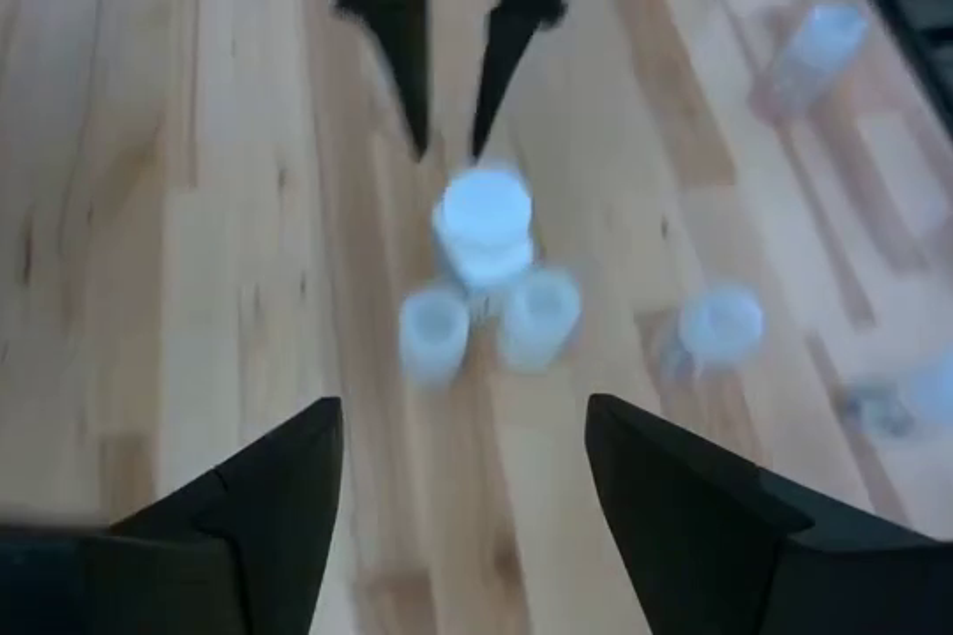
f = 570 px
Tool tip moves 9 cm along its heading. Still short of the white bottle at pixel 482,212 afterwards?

Yes

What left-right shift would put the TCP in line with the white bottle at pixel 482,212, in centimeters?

2.0 cm right

